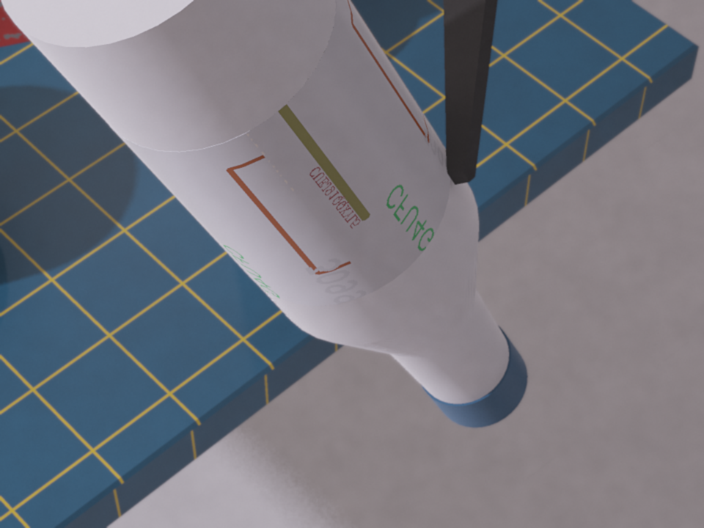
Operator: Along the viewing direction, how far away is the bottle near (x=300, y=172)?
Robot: About 38.3 centimeters.
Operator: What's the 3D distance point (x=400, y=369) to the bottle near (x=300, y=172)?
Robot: About 131.0 centimeters.
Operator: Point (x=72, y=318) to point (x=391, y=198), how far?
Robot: About 45.2 centimeters.
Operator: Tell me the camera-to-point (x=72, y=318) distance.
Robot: About 83.4 centimeters.
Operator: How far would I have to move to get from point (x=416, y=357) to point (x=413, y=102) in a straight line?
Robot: About 9.3 centimeters.
